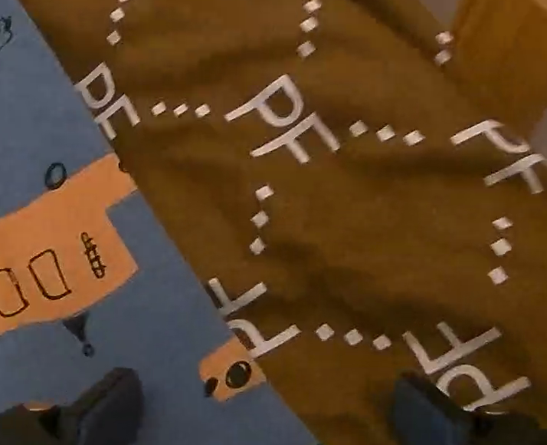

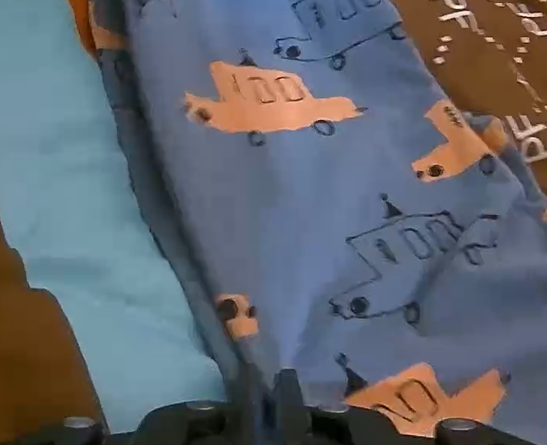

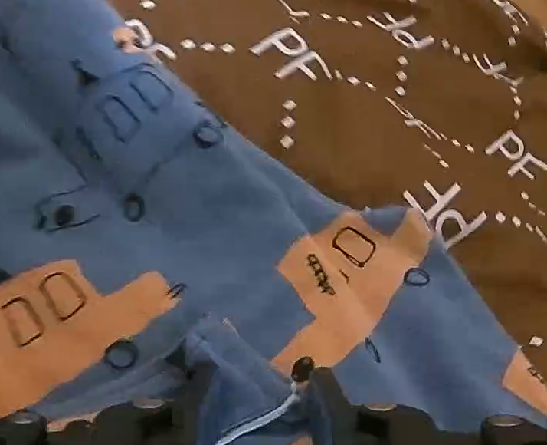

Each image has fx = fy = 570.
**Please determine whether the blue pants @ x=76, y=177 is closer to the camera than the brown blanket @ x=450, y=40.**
yep

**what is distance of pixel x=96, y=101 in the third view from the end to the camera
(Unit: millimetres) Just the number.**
210

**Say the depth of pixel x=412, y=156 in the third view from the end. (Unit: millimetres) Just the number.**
182

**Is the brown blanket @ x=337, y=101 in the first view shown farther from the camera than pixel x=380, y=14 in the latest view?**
nope

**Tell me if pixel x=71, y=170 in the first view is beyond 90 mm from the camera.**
yep

